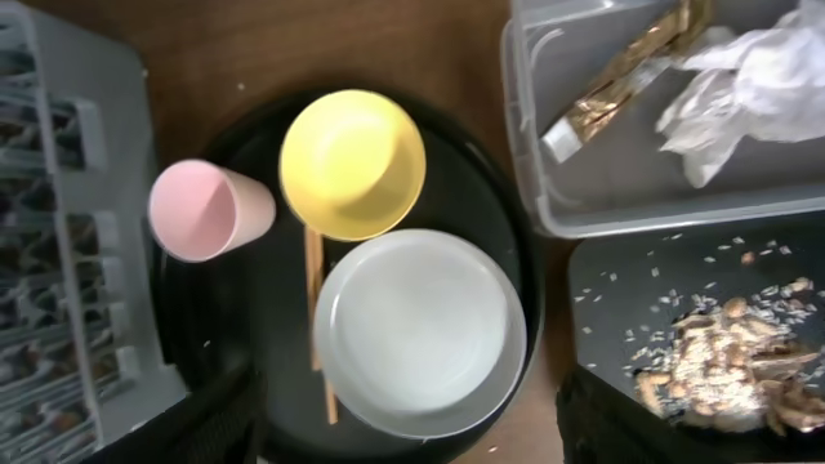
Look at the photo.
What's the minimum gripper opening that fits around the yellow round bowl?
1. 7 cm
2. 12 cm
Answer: 2
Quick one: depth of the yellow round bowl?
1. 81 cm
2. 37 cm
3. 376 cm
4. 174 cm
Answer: 2
